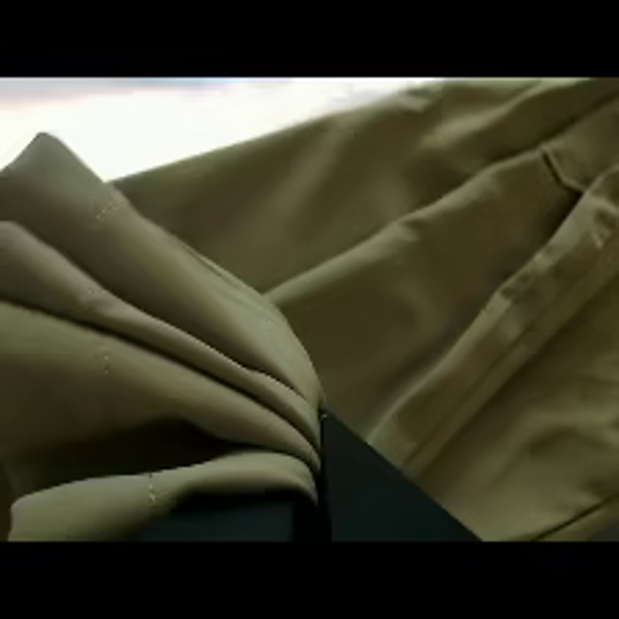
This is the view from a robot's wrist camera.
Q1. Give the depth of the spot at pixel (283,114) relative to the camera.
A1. Roughly 33.1 cm from the viewpoint.

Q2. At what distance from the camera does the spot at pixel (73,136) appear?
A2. The spot at pixel (73,136) sits about 29.3 cm away.

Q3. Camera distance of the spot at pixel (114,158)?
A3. Approximately 29.6 cm.

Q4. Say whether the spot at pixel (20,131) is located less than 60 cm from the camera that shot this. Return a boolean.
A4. true

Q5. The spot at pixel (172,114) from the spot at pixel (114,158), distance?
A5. approx 3.8 cm

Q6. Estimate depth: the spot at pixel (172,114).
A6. About 31.3 cm from the camera.

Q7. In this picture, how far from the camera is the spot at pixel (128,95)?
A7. 30.9 cm or so.

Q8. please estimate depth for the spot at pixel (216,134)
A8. The depth is 31.8 cm.

